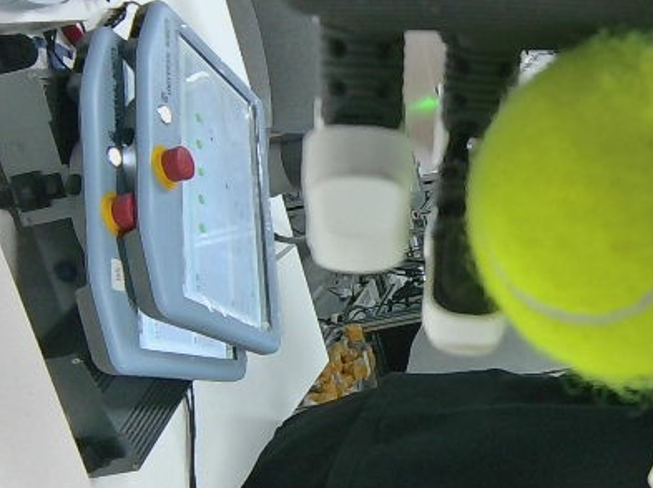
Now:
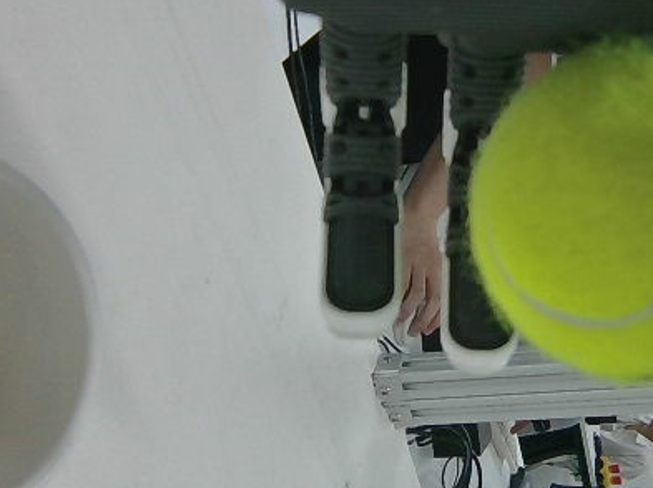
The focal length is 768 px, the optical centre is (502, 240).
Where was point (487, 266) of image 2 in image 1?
moved
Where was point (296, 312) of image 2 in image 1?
out of view
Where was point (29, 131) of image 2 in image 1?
out of view
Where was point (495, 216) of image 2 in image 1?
moved
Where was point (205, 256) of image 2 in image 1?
out of view
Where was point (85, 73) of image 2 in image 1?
out of view
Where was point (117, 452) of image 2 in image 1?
out of view
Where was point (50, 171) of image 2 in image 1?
out of view
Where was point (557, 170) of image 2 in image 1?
moved
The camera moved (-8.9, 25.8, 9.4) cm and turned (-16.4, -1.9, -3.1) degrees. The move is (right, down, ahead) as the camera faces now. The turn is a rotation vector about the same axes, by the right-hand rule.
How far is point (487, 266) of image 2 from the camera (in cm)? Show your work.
In image 1: it moved, so can't triangulate
Depth ≈ 12.0 cm
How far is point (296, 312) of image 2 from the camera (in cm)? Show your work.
In image 1: out of view, so can't triangulate
Depth ≈ 57.5 cm
